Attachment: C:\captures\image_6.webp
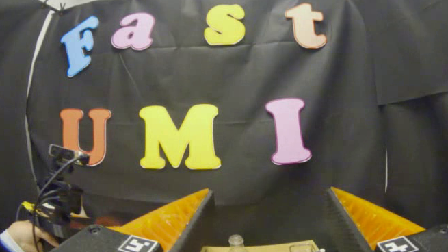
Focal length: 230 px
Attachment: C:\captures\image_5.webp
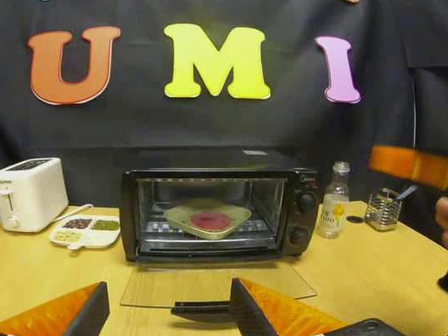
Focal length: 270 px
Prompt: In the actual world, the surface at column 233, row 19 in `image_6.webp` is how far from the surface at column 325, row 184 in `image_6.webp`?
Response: The 3D distance between the surface at column 233, row 19 in `image_6.webp` and the surface at column 325, row 184 in `image_6.webp` comes to 959 mm.

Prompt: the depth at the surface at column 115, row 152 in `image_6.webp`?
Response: The camera depth at the surface at column 115, row 152 in `image_6.webp` is 903 mm.

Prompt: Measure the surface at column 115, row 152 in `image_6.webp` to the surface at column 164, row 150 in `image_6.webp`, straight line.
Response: The distance from the surface at column 115, row 152 in `image_6.webp` to the surface at column 164, row 150 in `image_6.webp` is 239 mm.

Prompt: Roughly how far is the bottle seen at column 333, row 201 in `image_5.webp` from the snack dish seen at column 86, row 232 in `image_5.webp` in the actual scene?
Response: The bottle seen at column 333, row 201 in `image_5.webp` and the snack dish seen at column 86, row 232 in `image_5.webp` sit about 565 mm from each other.

